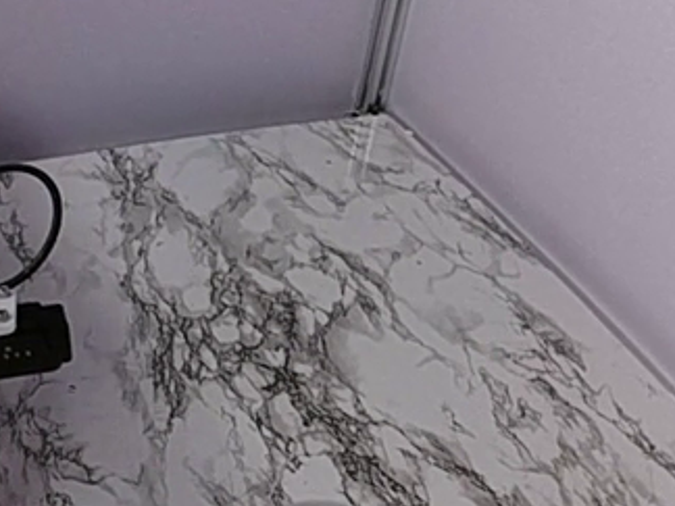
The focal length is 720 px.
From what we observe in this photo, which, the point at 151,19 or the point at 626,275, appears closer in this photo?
the point at 626,275

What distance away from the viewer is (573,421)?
545mm

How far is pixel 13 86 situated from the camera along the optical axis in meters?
0.69

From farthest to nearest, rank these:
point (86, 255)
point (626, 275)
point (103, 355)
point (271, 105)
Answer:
point (271, 105)
point (626, 275)
point (86, 255)
point (103, 355)

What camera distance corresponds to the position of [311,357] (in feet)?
1.81

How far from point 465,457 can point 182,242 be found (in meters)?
0.31

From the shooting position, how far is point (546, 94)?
70.3cm

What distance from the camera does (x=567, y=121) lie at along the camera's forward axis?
687 mm

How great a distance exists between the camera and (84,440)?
45.0 cm

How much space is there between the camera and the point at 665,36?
1.865 ft

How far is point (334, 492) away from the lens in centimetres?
45.6

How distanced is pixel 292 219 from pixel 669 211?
0.35 metres

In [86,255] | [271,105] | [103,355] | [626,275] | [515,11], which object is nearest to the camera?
[103,355]

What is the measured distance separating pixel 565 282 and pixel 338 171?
267 millimetres

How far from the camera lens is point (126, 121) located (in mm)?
794

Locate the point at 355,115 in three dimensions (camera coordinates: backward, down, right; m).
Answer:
(-0.941, -0.182, 0.024)

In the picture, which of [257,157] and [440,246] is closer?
[440,246]

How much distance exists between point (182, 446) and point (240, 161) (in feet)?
1.22

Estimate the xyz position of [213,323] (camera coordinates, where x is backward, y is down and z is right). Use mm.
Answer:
(-559, 56, -98)

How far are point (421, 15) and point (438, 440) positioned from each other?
551 millimetres

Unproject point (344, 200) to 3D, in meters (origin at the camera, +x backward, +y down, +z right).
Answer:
(-0.733, -0.053, 0.007)

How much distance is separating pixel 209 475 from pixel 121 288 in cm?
19.4

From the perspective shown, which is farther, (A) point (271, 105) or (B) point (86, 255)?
(A) point (271, 105)
